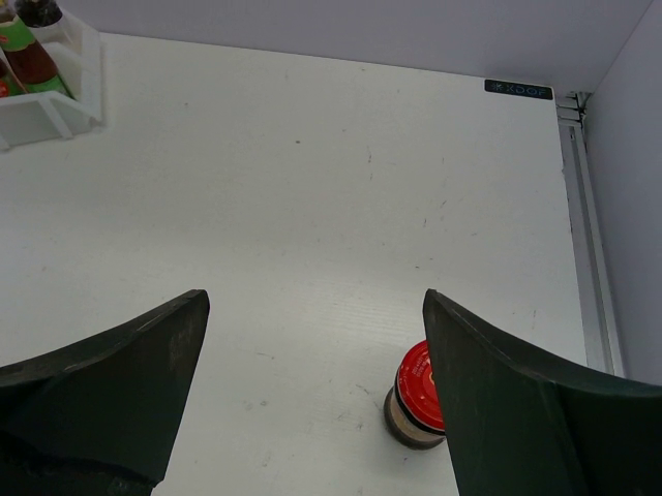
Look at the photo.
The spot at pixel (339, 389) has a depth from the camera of 42.0 centimetres.
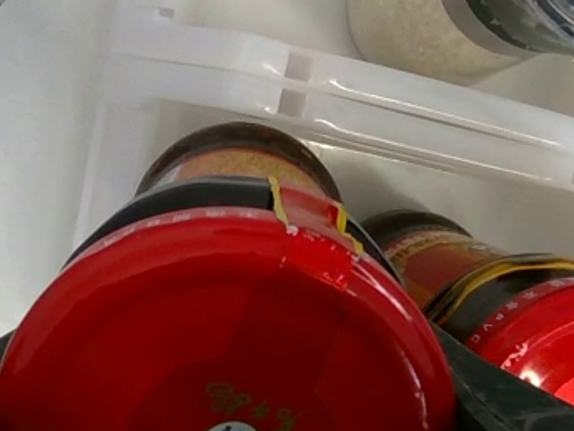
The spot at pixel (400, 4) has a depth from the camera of 20.7 centimetres.
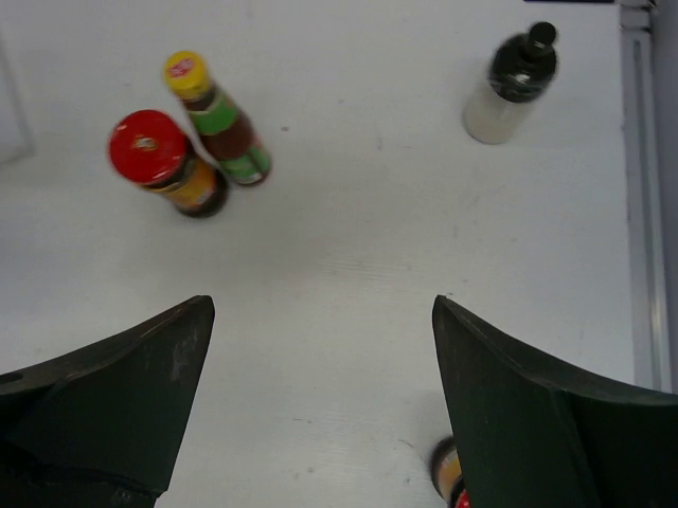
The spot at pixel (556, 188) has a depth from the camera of 46.1 centimetres.
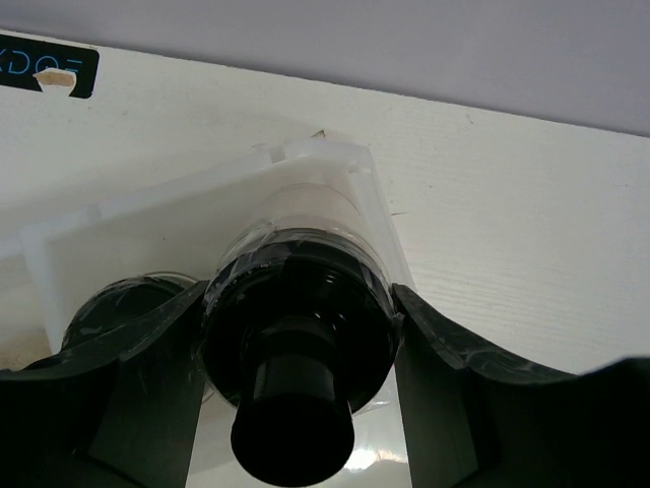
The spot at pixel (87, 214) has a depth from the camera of 26.4 centimetres.
